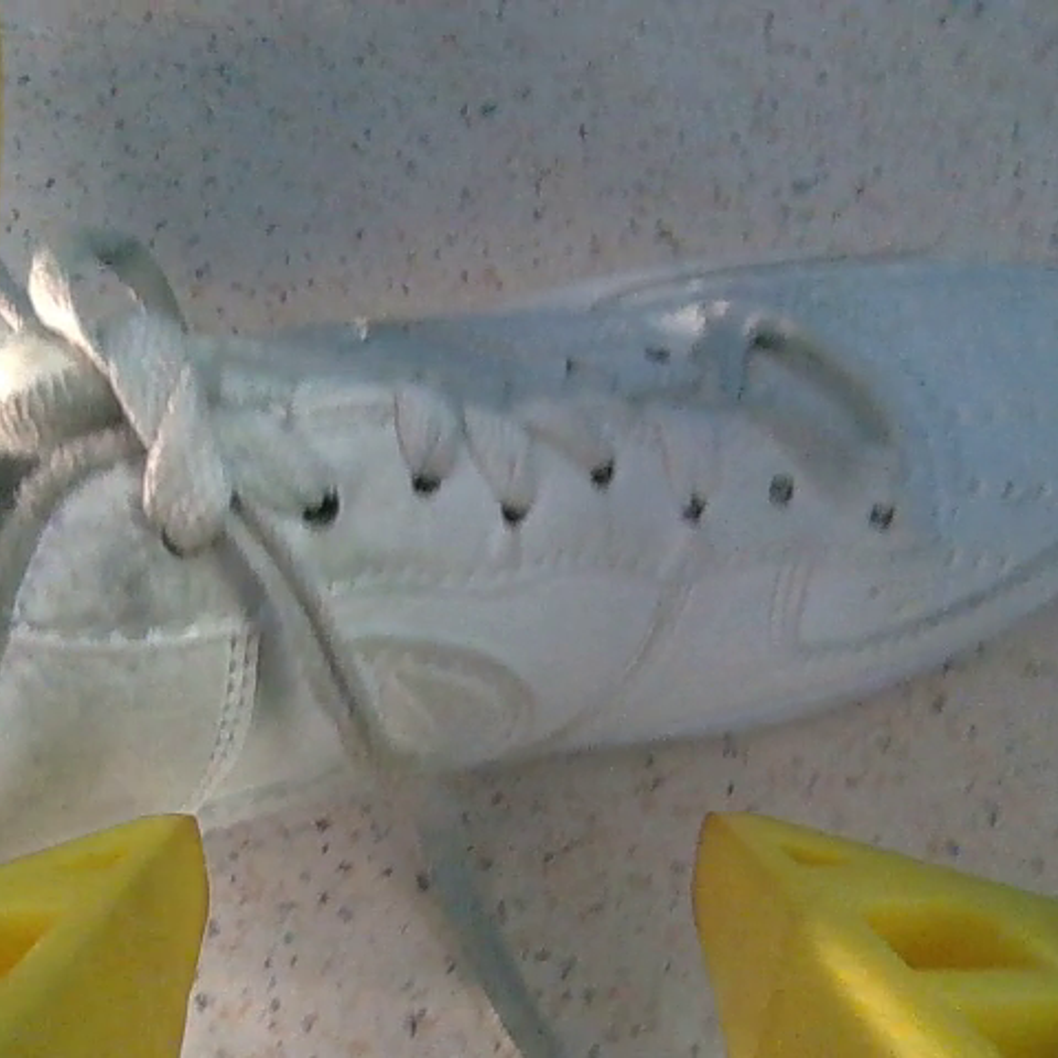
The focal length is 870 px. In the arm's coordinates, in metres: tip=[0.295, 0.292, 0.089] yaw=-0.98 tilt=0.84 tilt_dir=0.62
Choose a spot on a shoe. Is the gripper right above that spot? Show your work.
Shoe: at (82, 571)
Where the gripper would land: (458, 871)
Error right in the picture ≈ -0.035 m
Error up in the picture ≈ 0.026 m
Picture right, in the arm's axes = (cos(yaw), sin(yaw)) = (cos(-0.98), sin(-0.98)) = (0.557, -0.830)
Picture up, in the arm's axes = (-sin(yaw), cos(yaw)) = (0.830, 0.557)
Move = error right × picture right + error up × picture up = -0.035 × (0.557, -0.830) + 0.026 × (0.830, 0.557) = (0.002, 0.044) m
Target = tip + move = (0.295, 0.292) + (0.002, 0.044) = (0.297, 0.336) m
Distance to move = √(0.002² + 0.044²) = 0.044 m
Lined up (within 0.02 m)? 0.044 ≥ 0.02, so no
